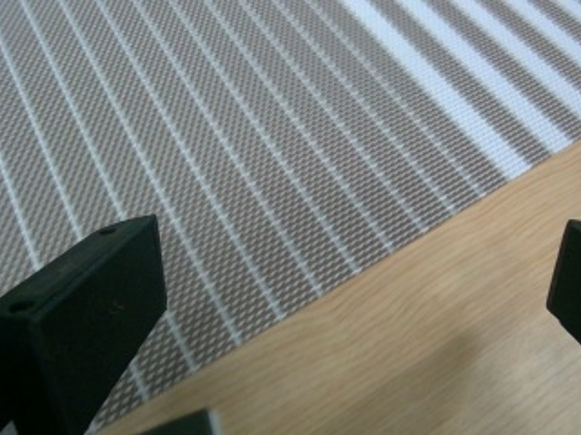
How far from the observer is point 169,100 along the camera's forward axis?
5.65 inches

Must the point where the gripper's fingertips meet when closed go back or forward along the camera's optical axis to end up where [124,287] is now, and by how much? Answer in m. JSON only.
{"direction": "back", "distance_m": 0.037}

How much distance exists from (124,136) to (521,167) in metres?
0.137

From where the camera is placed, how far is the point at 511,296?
112mm

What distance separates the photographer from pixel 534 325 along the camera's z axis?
0.354 feet

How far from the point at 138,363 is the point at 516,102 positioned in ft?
0.513

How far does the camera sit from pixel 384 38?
0.160 m

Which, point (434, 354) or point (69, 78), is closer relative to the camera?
point (434, 354)

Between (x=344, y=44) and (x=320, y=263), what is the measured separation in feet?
0.310

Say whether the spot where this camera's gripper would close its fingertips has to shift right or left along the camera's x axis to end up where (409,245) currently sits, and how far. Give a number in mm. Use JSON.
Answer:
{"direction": "right", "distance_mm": 18}

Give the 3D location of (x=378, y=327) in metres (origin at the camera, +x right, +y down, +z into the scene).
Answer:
(0.025, 0.030, 0.108)

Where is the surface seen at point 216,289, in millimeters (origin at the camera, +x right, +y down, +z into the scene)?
(-20, 20, 113)

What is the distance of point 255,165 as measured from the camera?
131 mm

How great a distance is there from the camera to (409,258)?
11.7 cm

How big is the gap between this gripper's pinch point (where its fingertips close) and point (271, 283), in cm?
2.6

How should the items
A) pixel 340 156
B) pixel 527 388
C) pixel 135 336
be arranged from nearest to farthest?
pixel 135 336
pixel 527 388
pixel 340 156

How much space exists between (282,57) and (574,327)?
0.131 metres

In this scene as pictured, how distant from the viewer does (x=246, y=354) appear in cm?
10.5

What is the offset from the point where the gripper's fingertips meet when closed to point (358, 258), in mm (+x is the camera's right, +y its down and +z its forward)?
(2, 5, 4)

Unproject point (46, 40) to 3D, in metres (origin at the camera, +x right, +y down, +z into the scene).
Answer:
(-0.093, -0.067, 0.156)

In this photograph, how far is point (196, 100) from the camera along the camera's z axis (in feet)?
0.471

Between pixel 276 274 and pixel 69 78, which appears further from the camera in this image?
pixel 69 78

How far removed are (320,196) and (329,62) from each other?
0.199 feet

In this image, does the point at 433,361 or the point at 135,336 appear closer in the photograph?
the point at 135,336

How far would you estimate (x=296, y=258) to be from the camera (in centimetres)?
11.7

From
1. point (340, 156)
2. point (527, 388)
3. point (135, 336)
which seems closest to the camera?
point (135, 336)

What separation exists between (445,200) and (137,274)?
9.5 centimetres
